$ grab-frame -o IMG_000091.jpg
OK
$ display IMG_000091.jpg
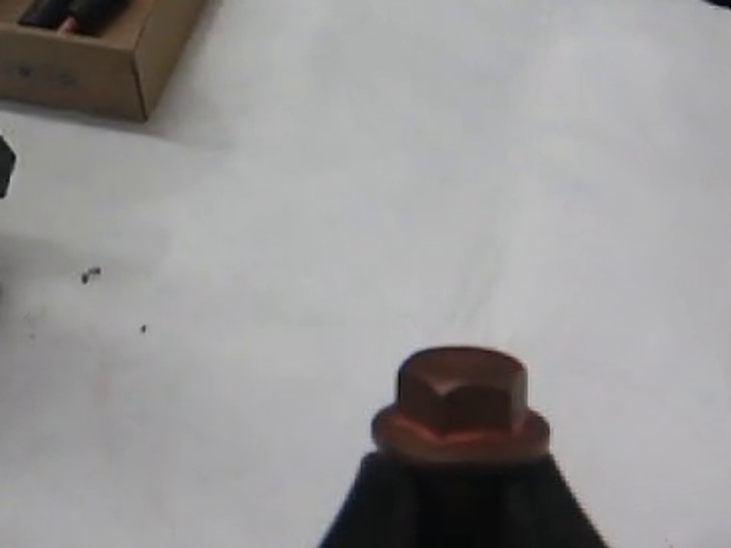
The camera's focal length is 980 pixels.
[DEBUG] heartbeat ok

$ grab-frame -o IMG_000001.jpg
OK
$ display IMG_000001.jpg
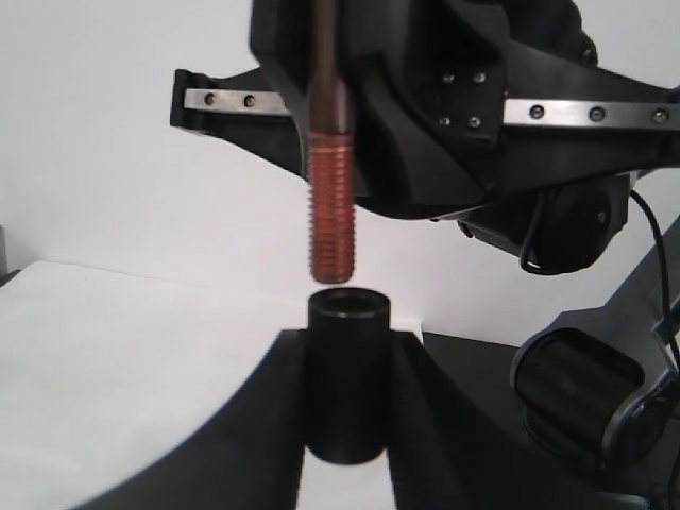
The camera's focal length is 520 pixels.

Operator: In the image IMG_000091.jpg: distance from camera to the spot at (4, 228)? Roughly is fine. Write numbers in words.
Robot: Fifty centimetres
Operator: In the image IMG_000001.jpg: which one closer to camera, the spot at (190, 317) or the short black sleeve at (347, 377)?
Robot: The short black sleeve at (347, 377)
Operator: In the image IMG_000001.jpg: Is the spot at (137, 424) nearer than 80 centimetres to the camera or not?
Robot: Yes
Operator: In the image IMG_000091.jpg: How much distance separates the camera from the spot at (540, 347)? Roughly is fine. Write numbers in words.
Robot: Forty-seven centimetres
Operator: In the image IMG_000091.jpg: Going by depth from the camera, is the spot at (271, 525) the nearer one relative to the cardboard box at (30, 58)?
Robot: Yes
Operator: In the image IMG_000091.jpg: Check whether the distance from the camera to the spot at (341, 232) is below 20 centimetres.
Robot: No
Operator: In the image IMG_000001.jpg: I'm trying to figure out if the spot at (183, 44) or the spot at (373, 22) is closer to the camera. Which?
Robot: The spot at (373, 22)
